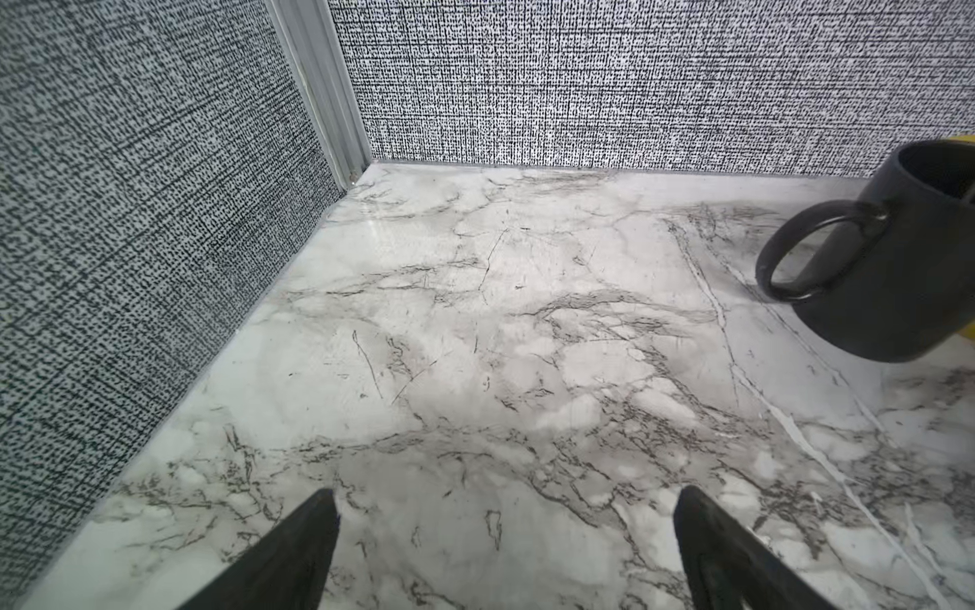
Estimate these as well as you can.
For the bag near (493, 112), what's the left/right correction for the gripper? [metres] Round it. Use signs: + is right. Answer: not in view
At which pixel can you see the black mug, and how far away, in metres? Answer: (897, 265), 0.18 m
